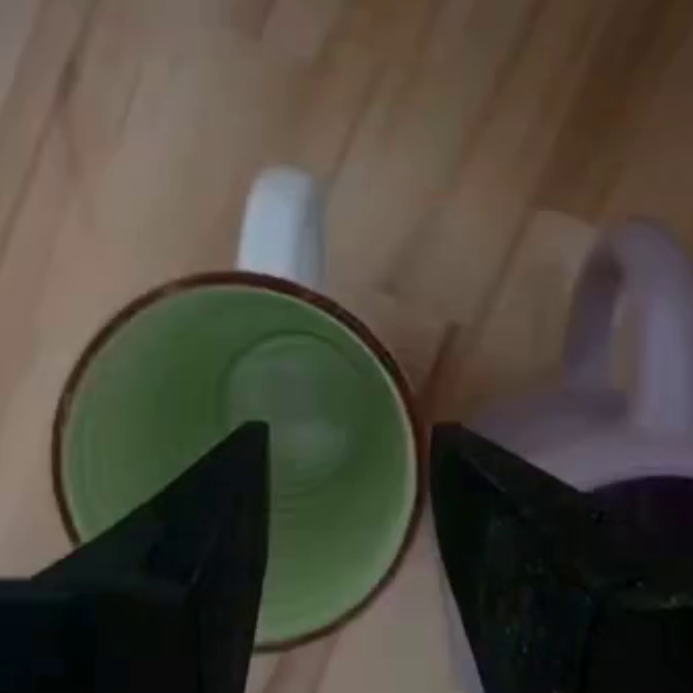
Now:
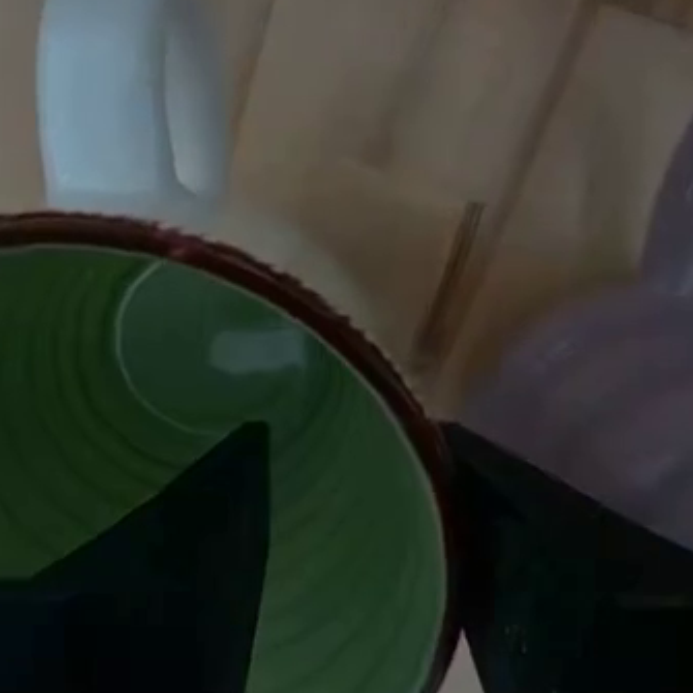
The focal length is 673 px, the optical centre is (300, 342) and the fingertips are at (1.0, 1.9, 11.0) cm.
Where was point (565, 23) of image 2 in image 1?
[515, 217]
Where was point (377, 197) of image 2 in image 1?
[390, 313]
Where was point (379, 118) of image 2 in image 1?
[395, 264]
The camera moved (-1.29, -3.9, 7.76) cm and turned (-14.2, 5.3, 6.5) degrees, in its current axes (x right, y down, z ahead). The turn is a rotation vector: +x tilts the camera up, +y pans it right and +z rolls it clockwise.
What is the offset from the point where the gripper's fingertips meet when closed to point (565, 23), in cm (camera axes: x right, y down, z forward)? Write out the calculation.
In image 1: (515, 217)
Lens distortion: small
Corrected for the turn = (515, 217) rotated by (14.2, -5.3, -6.5) degrees = (437, 16)
Disparity in x = 437 - 565 = -128 px
Pixels from centre = 437 - 300 = 137 px
Depth = (focal length × move right - pixels from centre × move ahead) / disparity = (673 × (-1.29) - 137 × 7.76) / (-128) = (-868.17 - 1063.12) / (-128) = -1931.29 / (-128) = 15.1 cm
Right of the camera = (x - centre x) × depth / focal length = (565 - 300) × 15.1 / 673 = 5.9 cm
Down from the camera = (y - centre y) × depth / focal length = (23 - 342) × 15.1 / 673 = -7.2 cm
Offset = (right, down, depth) - fingertips = (5.9, -7.2, 15.1) - (1.0, 1.9, 11.0) = (4.9, -9.1, 4.1) cm
Between the fingers? no
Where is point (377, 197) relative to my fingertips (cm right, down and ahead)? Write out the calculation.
In image 1: (390, 313)
Lens distortion: small
Corrected for the turn = (390, 313) rotated by (14.2, -5.3, -6.5) degrees = (316, 135)
Disparity in y = 135 - 197 = -62 px
Pixels from centre = 135 - 342 = -207 px
Depth = (focal length × move down - pixels from centre × move ahead) / disparity = (673 × (-3.9) - (-207) × 7.76) / (-62) = (-2624.7 - (-1606.32)) / (-62) = -1018.38 / (-62) = 16.4 cm
Right of the camera = (x - centre x) × depth / focal length = (377 - 300) × 16.4 / 673 = 1.9 cm
Down from the camera = (y - centre y) × depth / focal length = (197 - 342) × 16.4 / 673 = -3.5 cm
Offset = (right, down, depth) - fingertips = (1.9, -3.5, 16.4) - (1.0, 1.9, 11.0) = (0.9, -5.4, 5.4) cm
Between the fingers? no
